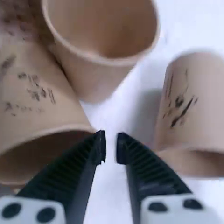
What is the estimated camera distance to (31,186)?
3.47 inches

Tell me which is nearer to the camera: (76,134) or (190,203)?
(190,203)

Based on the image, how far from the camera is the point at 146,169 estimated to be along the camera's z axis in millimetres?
98

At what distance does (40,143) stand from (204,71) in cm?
15.5

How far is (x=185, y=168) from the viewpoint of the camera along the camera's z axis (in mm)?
195

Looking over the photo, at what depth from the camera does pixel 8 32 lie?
229 millimetres

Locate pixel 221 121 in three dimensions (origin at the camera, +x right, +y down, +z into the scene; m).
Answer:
(0.076, 0.007, 0.148)

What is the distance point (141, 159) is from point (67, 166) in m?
0.036

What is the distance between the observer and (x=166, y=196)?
0.267 ft

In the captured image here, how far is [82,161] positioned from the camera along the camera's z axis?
4.16 inches

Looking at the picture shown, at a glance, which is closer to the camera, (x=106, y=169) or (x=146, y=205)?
(x=146, y=205)

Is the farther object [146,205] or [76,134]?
[76,134]

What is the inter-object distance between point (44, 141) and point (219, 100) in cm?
15.1

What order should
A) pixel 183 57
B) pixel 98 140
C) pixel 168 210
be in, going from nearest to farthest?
pixel 168 210
pixel 98 140
pixel 183 57

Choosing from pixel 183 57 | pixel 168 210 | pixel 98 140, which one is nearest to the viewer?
pixel 168 210

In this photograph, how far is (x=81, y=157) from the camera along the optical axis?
10.8 centimetres

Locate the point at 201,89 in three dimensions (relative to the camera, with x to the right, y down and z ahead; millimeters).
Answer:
(68, -17, 161)

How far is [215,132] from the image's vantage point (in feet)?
0.472

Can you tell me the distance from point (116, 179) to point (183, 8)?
0.723 feet

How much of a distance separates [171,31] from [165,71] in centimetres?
5.5

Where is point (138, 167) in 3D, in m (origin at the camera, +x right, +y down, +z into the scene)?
(0.012, 0.026, 0.099)

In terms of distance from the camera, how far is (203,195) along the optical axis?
0.189 metres

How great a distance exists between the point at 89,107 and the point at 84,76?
0.207ft
